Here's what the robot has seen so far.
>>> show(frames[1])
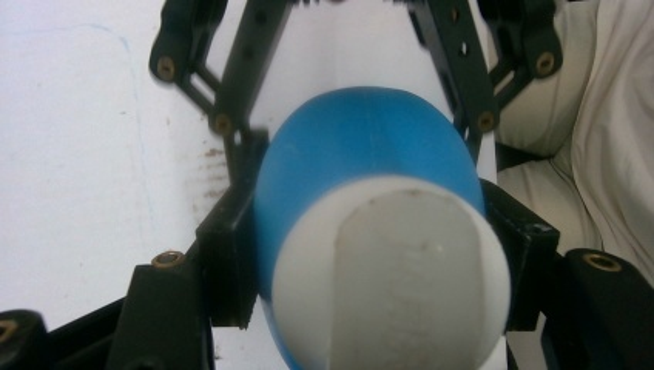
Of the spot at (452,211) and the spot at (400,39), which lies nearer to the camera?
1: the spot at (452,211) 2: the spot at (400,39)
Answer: 1
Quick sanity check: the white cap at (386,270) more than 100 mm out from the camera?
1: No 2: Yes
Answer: 1
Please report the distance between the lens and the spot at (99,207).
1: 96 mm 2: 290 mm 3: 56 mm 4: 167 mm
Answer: 2
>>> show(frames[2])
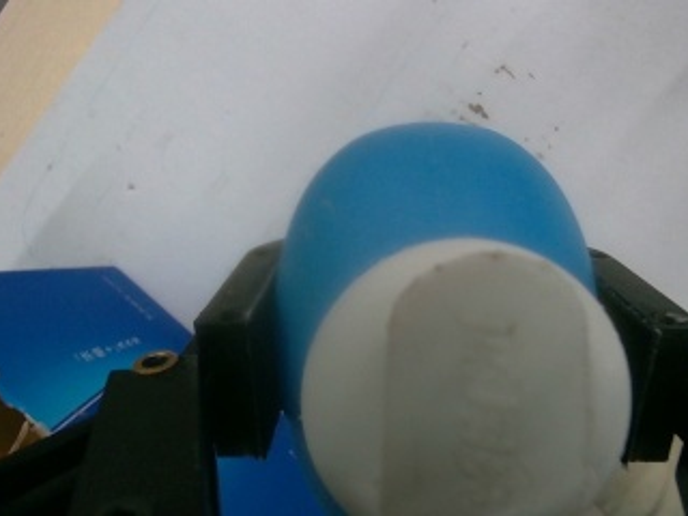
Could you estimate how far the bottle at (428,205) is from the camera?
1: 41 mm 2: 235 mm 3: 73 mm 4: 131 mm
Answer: 3
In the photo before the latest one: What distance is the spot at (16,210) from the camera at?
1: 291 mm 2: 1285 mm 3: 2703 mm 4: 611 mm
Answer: 1
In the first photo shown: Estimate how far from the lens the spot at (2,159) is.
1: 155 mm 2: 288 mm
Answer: 2
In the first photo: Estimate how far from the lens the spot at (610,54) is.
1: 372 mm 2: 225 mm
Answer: 1
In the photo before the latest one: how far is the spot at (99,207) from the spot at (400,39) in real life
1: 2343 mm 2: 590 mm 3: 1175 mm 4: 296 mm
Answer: 4
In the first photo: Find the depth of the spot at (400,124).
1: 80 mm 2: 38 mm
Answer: 1
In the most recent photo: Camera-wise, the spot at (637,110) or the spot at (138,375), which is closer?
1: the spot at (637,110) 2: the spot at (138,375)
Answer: 2
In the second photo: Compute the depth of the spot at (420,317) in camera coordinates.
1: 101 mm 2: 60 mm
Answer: 2
